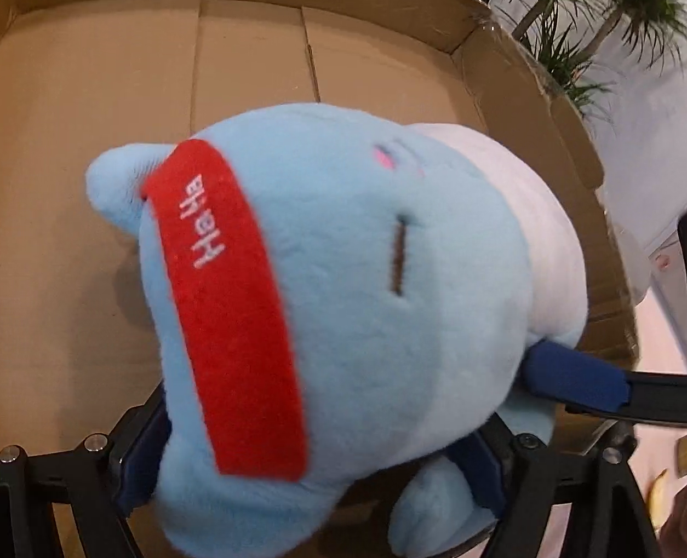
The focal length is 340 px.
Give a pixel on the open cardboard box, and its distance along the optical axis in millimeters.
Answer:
[36,187], 115 millimeters

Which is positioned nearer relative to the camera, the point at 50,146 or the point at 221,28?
the point at 50,146

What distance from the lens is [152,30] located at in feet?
0.53

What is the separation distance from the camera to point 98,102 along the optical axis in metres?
0.14

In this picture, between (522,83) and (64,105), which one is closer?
(64,105)

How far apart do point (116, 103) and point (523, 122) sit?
30.8cm

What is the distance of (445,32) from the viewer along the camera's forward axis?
252 millimetres

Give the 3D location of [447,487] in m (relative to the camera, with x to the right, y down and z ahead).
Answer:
(0.035, 0.066, 0.089)

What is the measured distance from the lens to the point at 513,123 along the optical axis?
252 mm

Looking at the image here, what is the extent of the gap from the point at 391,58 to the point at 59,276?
0.949 feet

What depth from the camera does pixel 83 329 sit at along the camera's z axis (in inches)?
4.64

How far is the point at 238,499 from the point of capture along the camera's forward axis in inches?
2.66

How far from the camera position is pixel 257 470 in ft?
0.21

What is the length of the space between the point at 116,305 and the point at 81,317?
19 millimetres

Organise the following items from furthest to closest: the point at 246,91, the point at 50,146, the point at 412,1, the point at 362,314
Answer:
the point at 412,1
the point at 246,91
the point at 50,146
the point at 362,314

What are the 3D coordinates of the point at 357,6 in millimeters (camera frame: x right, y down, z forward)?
(19, -230, 217)

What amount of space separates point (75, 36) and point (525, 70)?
366 mm

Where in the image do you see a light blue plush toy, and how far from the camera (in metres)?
(343, 308), 0.062 metres

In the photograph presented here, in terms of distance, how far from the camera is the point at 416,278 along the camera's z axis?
66 millimetres
